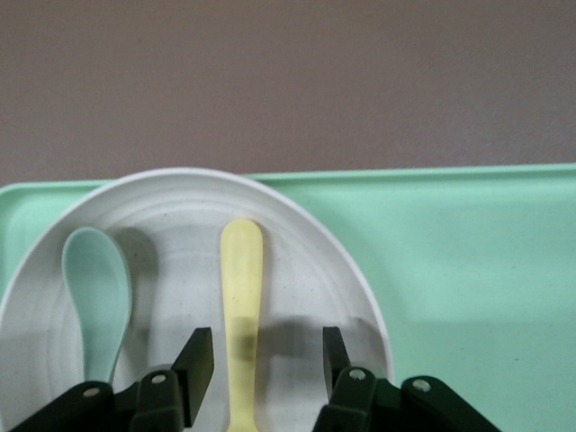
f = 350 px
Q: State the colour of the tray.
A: The tray is mint green.
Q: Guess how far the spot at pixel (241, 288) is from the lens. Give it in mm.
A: Approximately 177 millimeters.
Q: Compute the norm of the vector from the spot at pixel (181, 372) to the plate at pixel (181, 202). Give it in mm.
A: Approximately 90 millimeters.
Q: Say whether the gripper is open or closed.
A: The gripper is open, with a gap between its two black fingers.
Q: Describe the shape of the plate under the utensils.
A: The plate is round.
